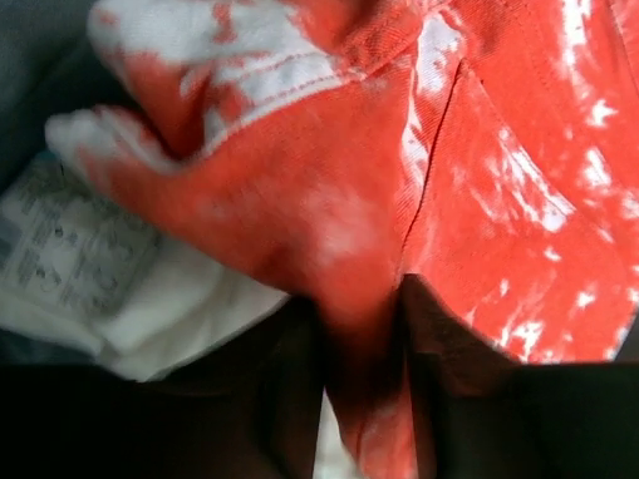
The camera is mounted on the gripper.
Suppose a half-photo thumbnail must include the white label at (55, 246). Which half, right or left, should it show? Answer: left
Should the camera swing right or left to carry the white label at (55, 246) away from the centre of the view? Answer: right
